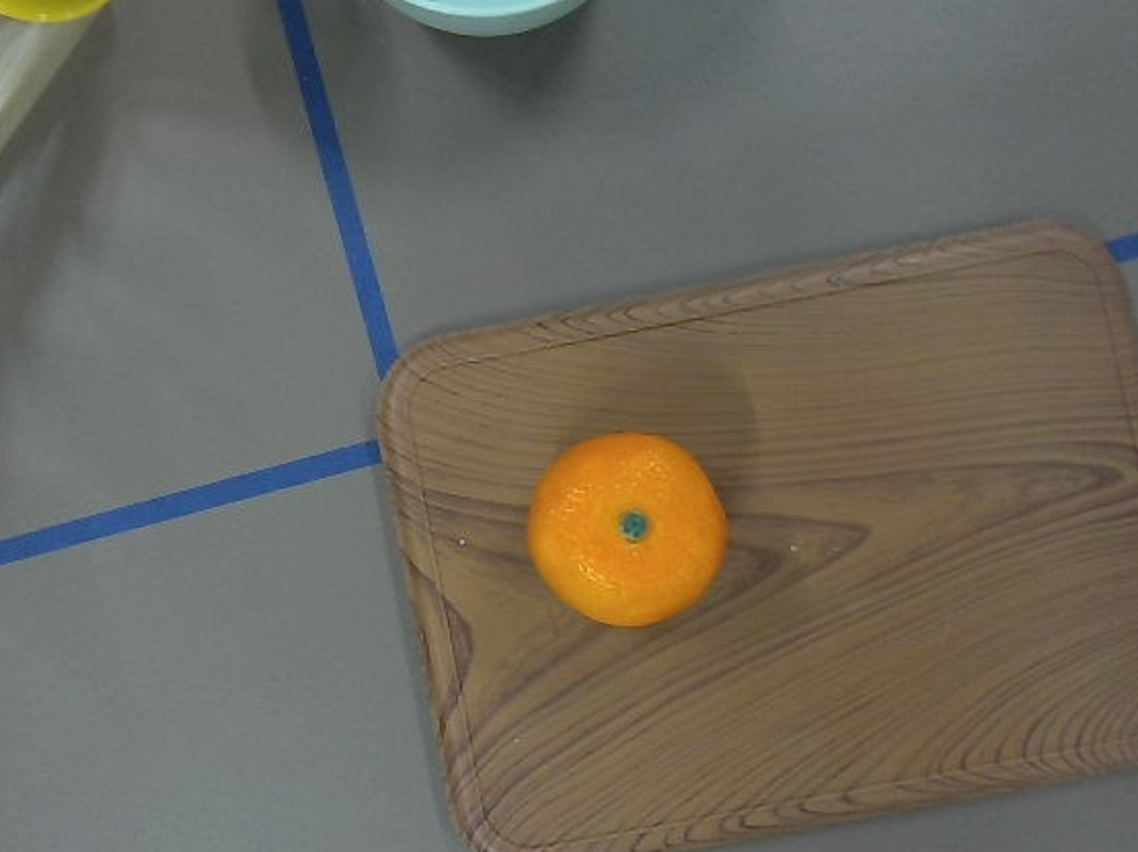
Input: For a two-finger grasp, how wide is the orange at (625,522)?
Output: About 6.8 cm across.
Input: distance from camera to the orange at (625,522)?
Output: Approximately 32.9 cm.
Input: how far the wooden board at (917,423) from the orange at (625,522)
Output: Approximately 13.5 cm.
